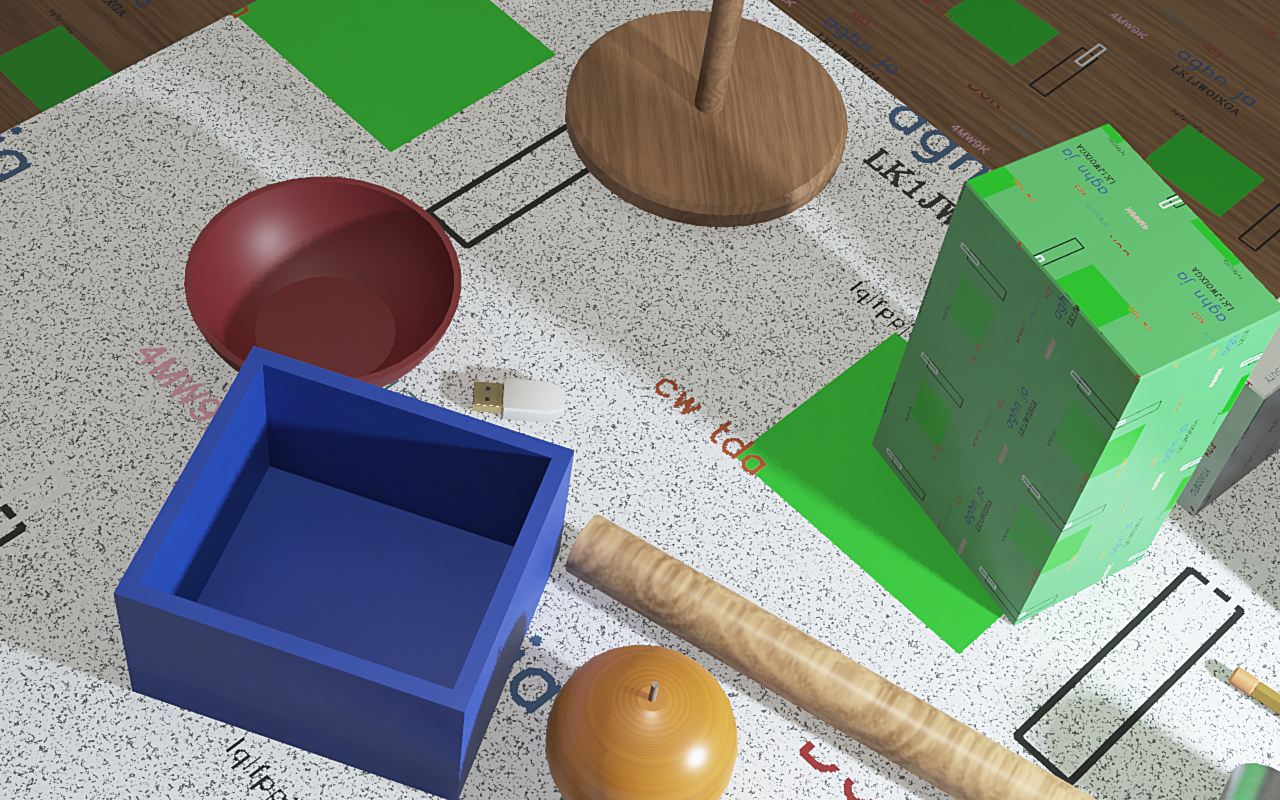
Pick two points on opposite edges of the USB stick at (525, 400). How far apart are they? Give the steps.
True span ≈ 3.7 cm
Endpoints: (473, 396), (564, 403)
Apparent span = √((564 − 473)² + (403 − 396)²) = 91 px
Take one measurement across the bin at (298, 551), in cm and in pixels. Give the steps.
True span ≈ 13.7 cm
Endpoints: (163, 505), (527, 630)
Apparent span = √((527 − 163)² + (630 − 505)²) = 385 px
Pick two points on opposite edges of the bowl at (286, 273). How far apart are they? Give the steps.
True span ≈ 10.8 cm
Endpoints: (186, 263), (460, 292)
Apparent span = √((460 − 186)² + (292 − 263)²) = 276 px
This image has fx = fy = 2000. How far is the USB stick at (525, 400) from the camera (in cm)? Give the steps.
Depth = focal length × true span ÷ apparent span = 2000 × 3.7 ÷ 91 = 81.3 cm
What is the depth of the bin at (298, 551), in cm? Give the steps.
Depth = focal length × true span ÷ apparent span = 2000 × 13.7 ÷ 385 = 71.2 cm
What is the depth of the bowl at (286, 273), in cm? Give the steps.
Depth = focal length × true span ÷ apparent span = 2000 × 10.8 ÷ 276 = 78.3 cm
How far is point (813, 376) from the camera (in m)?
0.836
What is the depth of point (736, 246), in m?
0.874
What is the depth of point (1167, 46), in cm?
223.5
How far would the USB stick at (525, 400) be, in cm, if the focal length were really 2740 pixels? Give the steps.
Depth = focal length × true span ÷ apparent span = 2740 × 3.7 ÷ 91 = 111.4 cm
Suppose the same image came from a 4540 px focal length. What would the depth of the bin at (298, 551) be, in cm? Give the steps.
Depth = focal length × true span ÷ apparent span = 4540 × 13.7 ÷ 385 = 161.6 cm
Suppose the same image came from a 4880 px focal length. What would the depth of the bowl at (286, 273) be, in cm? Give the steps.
Depth = focal length × true span ÷ apparent span = 4880 × 10.8 ÷ 276 = 191.0 cm
